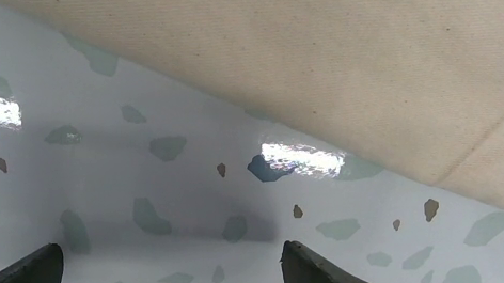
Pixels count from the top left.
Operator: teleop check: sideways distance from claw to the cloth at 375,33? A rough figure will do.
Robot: Right by 0.06 m.
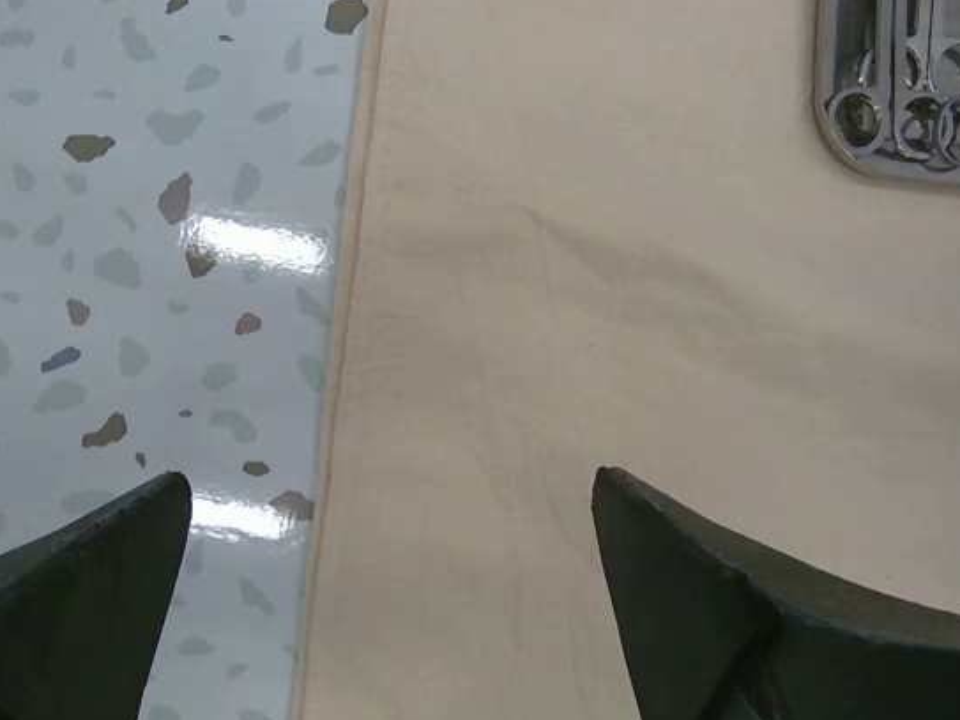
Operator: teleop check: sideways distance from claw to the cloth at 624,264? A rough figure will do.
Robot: Right by 0.09 m.
